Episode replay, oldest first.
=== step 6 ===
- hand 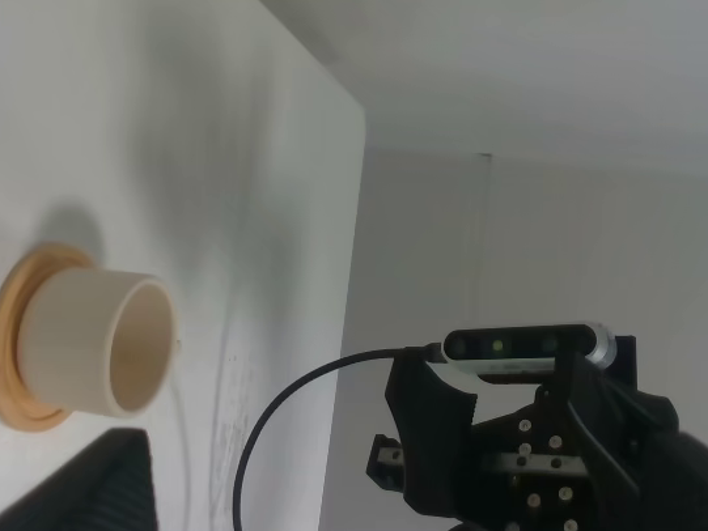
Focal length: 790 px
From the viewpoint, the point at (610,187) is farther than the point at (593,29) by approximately 318 millimeters.
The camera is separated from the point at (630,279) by 847 millimeters.
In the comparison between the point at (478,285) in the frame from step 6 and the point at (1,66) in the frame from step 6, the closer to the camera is the point at (1,66) in the frame from step 6.
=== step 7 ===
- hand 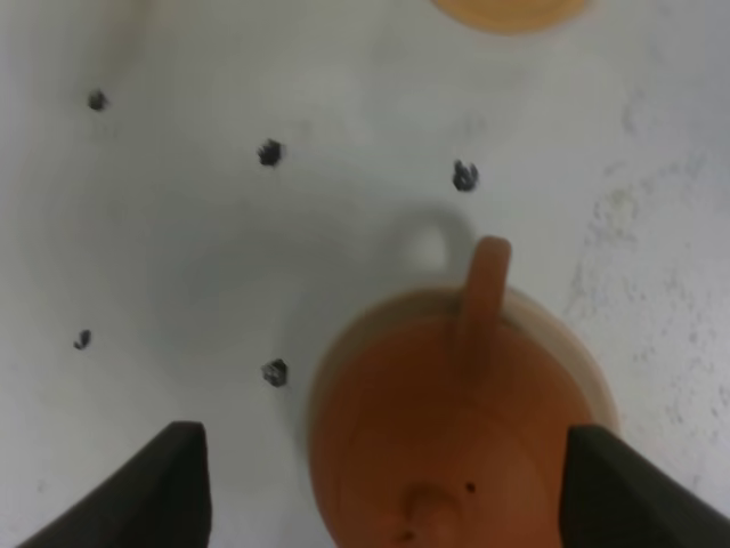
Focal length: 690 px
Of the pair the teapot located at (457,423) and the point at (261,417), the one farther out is the point at (261,417).
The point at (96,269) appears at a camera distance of 298 millimeters.
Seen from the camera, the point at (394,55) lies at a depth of 253 millimeters.
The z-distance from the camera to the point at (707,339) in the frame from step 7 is 230 millimeters.
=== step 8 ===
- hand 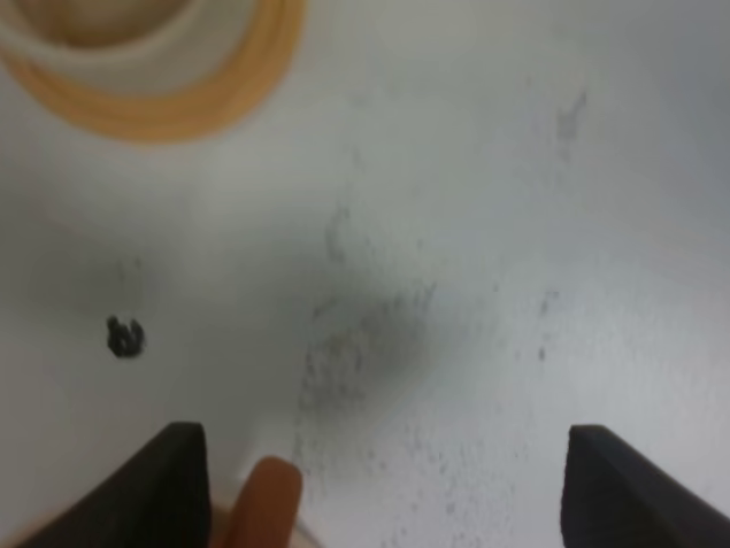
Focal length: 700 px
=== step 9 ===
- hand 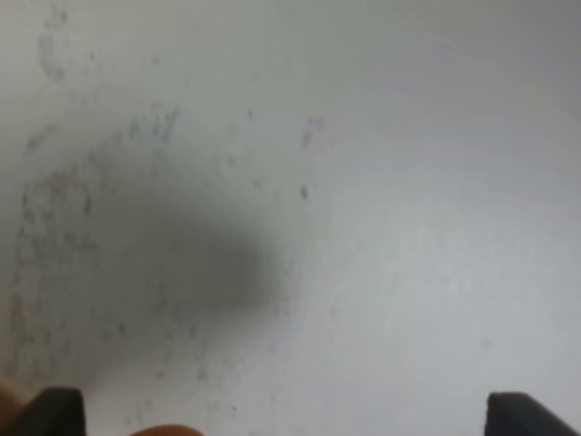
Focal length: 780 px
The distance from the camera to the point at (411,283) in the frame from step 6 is 883 millimeters.
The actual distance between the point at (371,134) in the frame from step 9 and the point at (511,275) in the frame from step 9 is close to 45 millimeters.
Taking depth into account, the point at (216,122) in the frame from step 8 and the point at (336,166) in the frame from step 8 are 31 millimeters apart.
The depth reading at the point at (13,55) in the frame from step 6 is 251 millimeters.
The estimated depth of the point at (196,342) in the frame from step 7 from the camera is 286 millimeters.
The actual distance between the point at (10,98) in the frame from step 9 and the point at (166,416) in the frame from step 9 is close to 76 millimeters.
